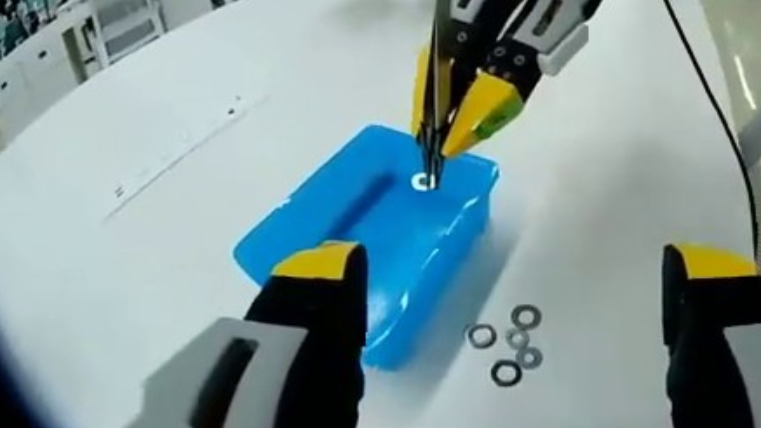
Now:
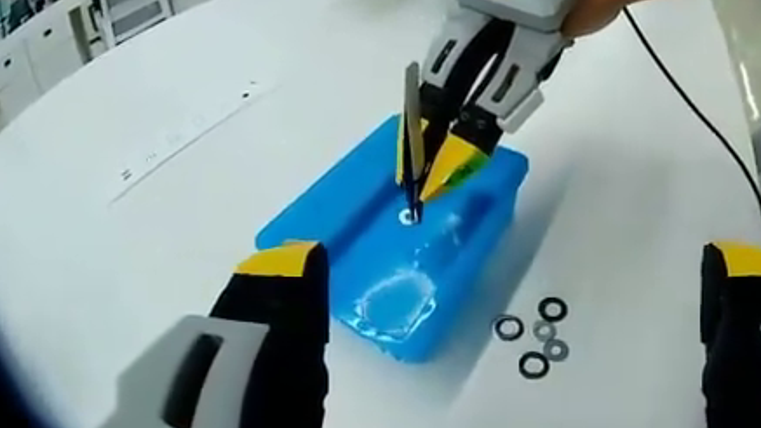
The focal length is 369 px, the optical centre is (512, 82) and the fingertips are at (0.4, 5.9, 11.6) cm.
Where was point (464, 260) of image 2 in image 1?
[438, 265]
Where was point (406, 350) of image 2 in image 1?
[378, 357]
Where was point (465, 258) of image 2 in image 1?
[439, 263]
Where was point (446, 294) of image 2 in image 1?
[419, 301]
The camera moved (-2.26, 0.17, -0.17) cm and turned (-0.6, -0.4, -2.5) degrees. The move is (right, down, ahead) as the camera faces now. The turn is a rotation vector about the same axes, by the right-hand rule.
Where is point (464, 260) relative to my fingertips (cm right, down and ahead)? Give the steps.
In image 1: (438, 265)
Lens distortion: too large to triangulate
Depth: about 19.3 cm
Right of the camera: about -2.8 cm
Down from the camera: about 10.2 cm
From the fingertips = (right, down, depth) - fingertips = (-2.8, 10.2, 19.3) - (0.4, 5.9, 11.6) = (-3.2, 4.3, 7.7) cm
Would the fingertips close on that exact spot? no
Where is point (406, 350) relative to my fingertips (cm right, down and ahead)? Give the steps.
In image 1: (378, 357)
Lens distortion: too large to triangulate
Depth: about 14.2 cm
Right of the camera: about -5.3 cm
Down from the camera: about 13.4 cm
From the fingertips = (right, down, depth) - fingertips = (-5.3, 13.4, 14.2) - (0.4, 5.9, 11.6) = (-5.7, 7.5, 2.6) cm
Would the fingertips close on that exact spot? no
